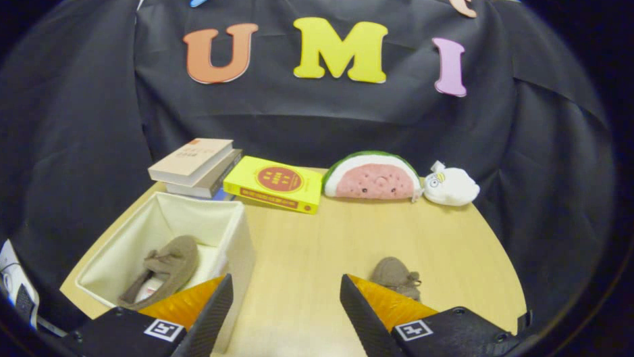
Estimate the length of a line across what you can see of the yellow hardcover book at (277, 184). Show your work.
True size ≈ 26.4 cm
Edge pixels: (229, 172), (320, 195)
Size in pixels = √((320 - 229)² + (195 - 172)²) = 94 px
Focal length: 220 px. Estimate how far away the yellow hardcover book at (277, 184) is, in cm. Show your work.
Depth = focal length × true size / size in pixels = 220 × 26.4 / 94 = 61.8 cm
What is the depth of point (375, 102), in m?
0.760
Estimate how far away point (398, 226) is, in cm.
52.2
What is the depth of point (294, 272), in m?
0.388
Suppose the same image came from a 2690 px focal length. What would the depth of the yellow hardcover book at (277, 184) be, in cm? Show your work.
Depth = focal length × true size / size in pixels = 2690 × 26.4 / 94 = 755.5 cm
